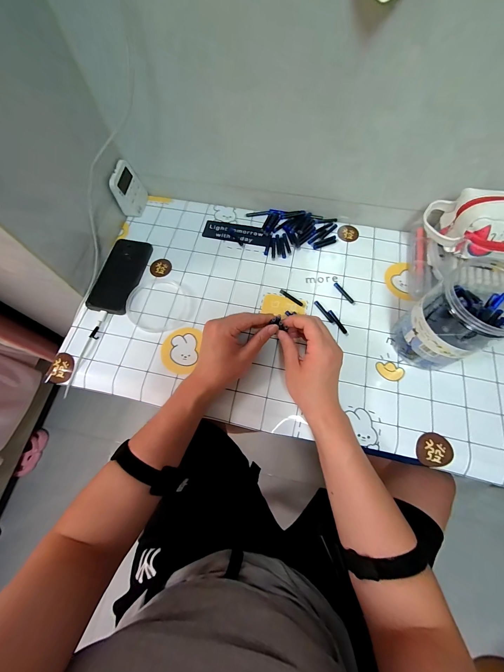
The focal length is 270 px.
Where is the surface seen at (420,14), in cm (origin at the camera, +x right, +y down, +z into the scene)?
(18.1, -34.4, 28.8)

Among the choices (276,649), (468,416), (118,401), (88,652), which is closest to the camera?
(88,652)

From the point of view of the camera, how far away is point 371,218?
0.532 m

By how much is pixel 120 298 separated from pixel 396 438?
1.618 ft

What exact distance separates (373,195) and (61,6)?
527 millimetres

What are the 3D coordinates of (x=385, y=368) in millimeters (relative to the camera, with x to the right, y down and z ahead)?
(213, 51, 427)

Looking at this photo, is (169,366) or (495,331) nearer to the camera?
(495,331)

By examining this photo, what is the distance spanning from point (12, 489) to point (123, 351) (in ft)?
3.461

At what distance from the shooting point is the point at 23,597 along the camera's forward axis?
0.770 feet

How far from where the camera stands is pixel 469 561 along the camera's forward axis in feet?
3.488

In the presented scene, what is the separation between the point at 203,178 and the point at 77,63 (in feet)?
0.754

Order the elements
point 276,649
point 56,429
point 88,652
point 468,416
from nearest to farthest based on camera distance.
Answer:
1. point 88,652
2. point 276,649
3. point 468,416
4. point 56,429

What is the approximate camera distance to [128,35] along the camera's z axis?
1.203 feet

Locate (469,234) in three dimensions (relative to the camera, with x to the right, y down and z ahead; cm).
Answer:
(32.3, -15.1, 40.1)

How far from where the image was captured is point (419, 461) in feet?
1.253

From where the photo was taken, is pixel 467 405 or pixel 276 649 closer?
pixel 276 649

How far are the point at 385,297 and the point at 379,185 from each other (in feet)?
0.667

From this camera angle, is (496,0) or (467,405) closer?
(496,0)

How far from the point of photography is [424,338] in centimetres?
36.5

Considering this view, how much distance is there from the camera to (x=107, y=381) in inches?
16.93

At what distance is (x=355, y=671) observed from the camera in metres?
0.351

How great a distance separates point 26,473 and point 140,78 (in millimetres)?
1333

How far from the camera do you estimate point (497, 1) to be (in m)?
0.271
